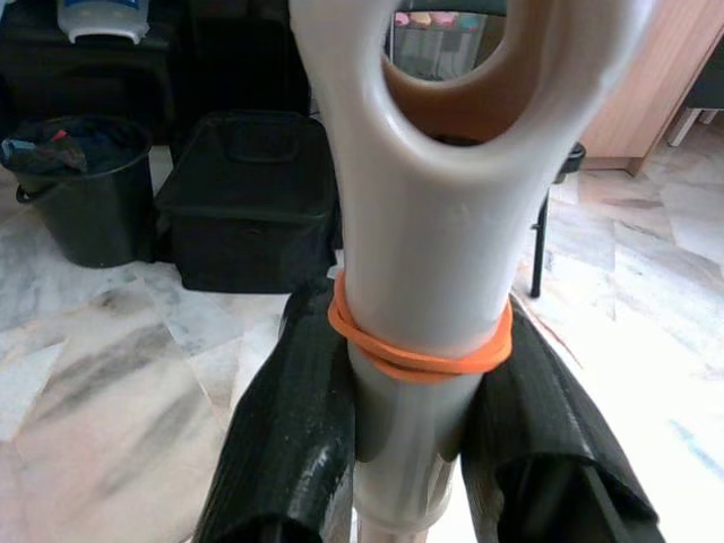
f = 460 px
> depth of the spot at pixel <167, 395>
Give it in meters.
0.896
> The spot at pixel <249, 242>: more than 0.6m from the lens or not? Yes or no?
yes
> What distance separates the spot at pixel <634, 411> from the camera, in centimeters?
98.9
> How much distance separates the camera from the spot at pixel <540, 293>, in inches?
47.9
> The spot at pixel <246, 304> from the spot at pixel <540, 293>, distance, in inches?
29.7
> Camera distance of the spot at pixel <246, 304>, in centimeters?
108.0
